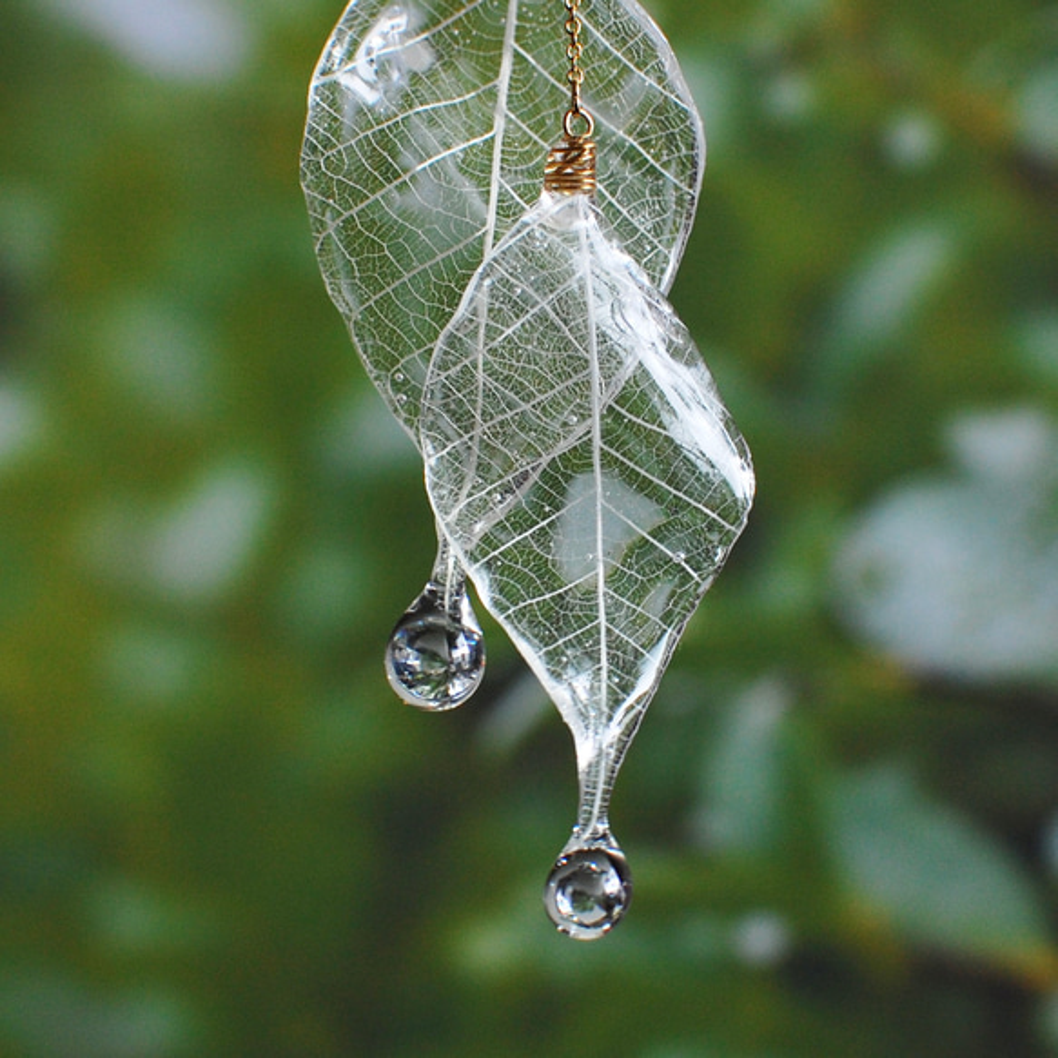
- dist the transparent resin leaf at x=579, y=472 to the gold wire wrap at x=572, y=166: 2 cm.
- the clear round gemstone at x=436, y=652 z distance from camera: 15 cm.
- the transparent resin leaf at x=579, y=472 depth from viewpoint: 14 cm.
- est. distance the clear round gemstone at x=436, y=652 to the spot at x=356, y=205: 3 cm.
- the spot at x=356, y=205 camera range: 15 cm.
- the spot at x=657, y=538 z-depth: 14 cm.
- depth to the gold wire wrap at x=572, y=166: 15 cm.
